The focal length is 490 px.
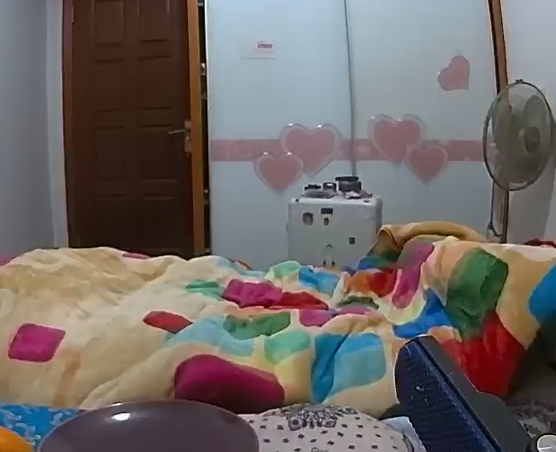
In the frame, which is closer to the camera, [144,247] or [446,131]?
[446,131]

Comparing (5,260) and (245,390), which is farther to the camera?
(5,260)

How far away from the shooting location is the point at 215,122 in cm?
228.2

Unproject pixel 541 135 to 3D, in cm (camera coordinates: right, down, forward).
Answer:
(107.4, -34.1, 176.9)

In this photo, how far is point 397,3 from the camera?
2186 mm

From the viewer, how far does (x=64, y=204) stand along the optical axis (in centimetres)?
289.5

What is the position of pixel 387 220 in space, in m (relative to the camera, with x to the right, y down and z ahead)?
(0.522, -0.024, 2.314)

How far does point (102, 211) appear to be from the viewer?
9.548ft

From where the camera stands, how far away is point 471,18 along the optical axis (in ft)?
7.209

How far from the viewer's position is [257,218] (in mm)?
2331

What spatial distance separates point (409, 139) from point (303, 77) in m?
0.579

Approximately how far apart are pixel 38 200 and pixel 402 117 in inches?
82.45

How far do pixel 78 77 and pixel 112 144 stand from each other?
0.488m

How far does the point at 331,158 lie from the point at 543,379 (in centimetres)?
169.6

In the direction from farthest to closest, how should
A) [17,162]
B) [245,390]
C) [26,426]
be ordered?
[17,162]
[245,390]
[26,426]

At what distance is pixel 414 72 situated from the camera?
7.343ft

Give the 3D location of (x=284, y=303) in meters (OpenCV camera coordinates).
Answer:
(0.017, 0.179, 1.144)

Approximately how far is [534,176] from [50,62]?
2.763 meters

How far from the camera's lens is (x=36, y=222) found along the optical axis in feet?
8.691

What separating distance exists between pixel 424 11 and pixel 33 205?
2383 millimetres

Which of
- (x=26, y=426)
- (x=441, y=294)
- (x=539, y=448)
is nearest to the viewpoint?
(x=539, y=448)

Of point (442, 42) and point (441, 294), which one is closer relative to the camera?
point (441, 294)

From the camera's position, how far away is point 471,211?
230.8cm
